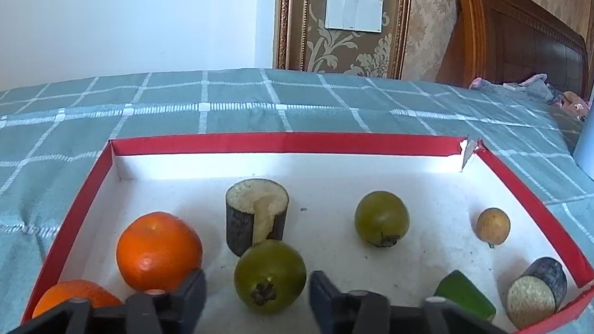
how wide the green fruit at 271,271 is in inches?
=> 1.2
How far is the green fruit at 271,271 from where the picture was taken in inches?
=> 5.5
